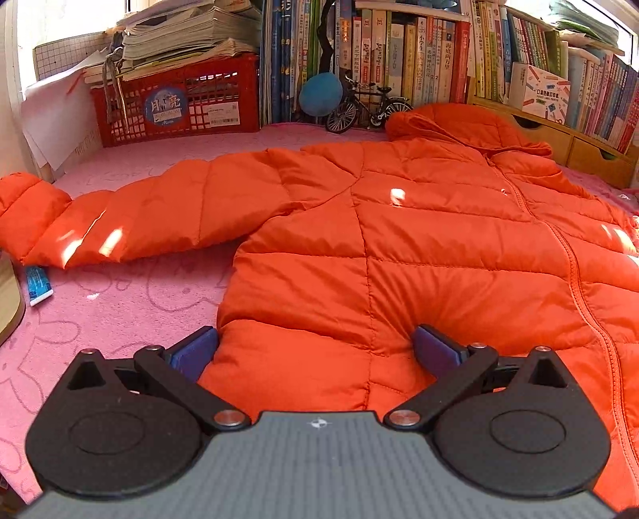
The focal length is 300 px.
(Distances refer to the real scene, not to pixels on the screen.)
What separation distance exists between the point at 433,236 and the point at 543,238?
0.096 m

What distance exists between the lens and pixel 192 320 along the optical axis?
0.160 meters

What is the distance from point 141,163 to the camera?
0.379m

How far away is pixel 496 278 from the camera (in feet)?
0.502

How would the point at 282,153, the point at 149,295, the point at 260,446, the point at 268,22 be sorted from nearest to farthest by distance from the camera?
1. the point at 260,446
2. the point at 149,295
3. the point at 282,153
4. the point at 268,22

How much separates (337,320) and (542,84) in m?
0.568

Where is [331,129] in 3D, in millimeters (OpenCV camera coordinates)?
(21, -210, 454)

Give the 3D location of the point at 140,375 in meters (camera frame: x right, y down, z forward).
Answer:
(-0.058, 0.038, 0.079)

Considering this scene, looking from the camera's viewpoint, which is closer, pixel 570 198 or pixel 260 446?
pixel 260 446

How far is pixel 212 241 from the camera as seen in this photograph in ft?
0.602

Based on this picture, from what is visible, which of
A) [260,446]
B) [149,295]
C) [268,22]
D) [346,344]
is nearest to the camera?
[260,446]

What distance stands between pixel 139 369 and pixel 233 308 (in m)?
0.062

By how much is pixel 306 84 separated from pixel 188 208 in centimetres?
33.2

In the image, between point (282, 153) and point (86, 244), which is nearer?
point (86, 244)

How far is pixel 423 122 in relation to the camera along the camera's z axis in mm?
339

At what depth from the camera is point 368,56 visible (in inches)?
16.73

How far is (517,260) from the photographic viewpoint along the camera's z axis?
16.2cm

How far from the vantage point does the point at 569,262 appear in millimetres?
159

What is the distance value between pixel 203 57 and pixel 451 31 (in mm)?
410

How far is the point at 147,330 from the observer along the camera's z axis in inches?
5.98

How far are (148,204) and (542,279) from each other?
29.9 centimetres

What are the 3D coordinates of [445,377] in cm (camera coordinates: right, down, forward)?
(3.7, 3.4, 7.6)
